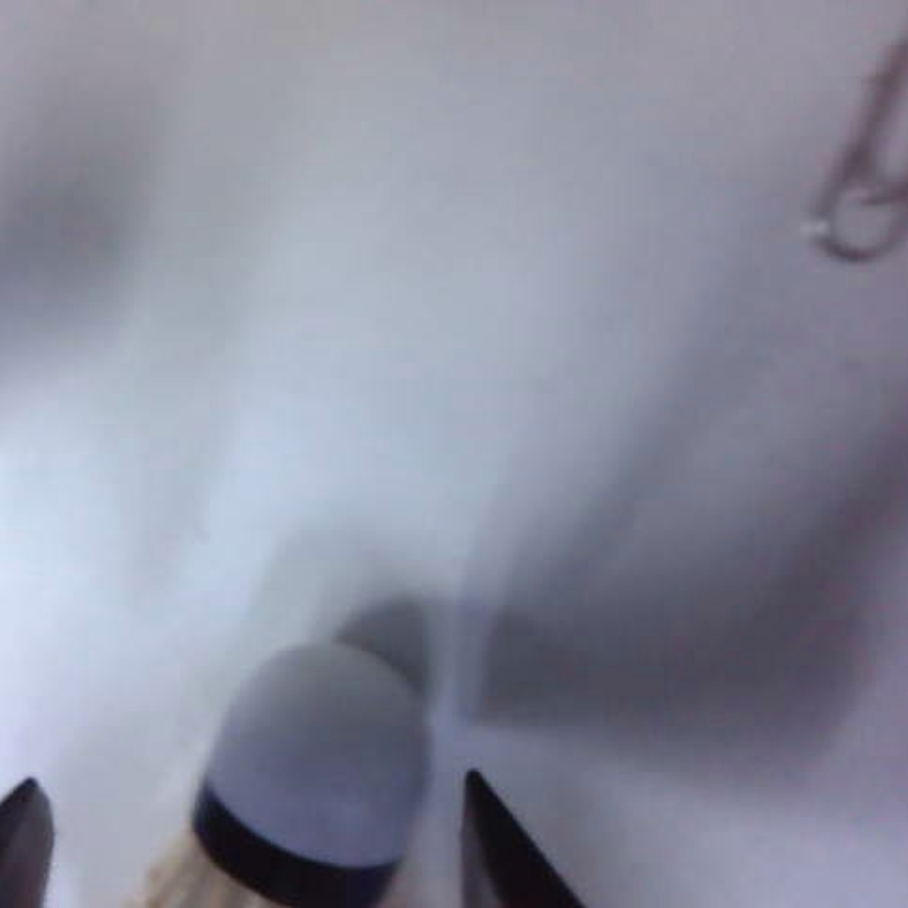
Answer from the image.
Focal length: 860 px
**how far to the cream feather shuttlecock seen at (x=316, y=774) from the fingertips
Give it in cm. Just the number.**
1.1

